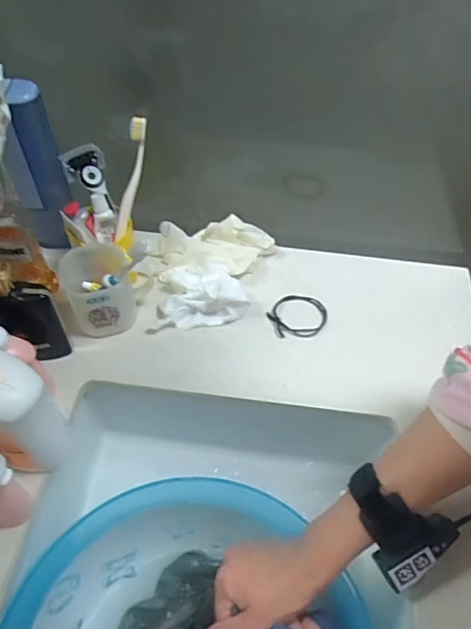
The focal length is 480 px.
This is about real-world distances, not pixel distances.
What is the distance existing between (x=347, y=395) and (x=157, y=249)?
0.993 feet

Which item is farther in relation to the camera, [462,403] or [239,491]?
[239,491]

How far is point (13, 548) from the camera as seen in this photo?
16.52 inches

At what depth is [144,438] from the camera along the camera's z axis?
61.4cm

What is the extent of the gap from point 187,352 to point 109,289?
11.4 centimetres

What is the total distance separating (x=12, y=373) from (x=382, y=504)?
0.305 metres

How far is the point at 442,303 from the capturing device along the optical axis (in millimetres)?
604

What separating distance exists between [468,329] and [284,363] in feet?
0.760

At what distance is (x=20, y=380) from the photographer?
377mm

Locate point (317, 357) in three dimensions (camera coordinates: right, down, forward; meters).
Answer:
(0.093, 0.050, 0.546)

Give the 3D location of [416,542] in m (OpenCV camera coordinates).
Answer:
(0.144, 0.182, 0.381)

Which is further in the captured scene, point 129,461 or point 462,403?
point 129,461

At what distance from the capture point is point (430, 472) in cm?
35.2

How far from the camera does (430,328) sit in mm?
580

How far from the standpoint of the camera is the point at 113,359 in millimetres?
528

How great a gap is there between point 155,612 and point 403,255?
20.33 inches

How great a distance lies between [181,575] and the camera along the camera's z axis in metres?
0.513

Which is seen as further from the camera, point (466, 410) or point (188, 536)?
point (188, 536)

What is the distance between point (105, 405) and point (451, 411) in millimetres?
415

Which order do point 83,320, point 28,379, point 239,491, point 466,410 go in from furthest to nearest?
point 83,320 > point 239,491 > point 28,379 > point 466,410

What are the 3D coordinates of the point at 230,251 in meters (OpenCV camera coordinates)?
(-0.007, -0.079, 0.597)

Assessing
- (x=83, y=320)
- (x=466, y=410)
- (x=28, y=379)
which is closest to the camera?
(x=466, y=410)

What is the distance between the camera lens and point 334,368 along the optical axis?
542 mm
